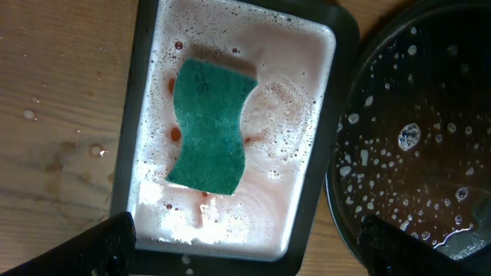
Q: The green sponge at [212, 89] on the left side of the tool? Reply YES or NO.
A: YES
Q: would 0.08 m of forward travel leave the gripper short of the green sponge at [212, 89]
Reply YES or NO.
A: YES
